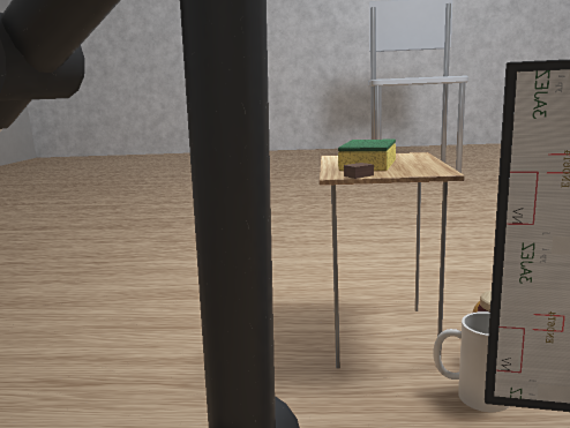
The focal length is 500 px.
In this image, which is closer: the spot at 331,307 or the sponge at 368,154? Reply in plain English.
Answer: the sponge at 368,154
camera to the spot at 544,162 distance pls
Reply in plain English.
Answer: Roughly 0.459 m from the viewpoint.
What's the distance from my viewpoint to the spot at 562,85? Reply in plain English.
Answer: The camera is 0.440 m from the spot at 562,85.
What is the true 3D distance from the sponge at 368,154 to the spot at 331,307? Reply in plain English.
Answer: roughly 0.389 m
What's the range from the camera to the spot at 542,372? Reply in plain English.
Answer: Its depth is about 0.507 m.
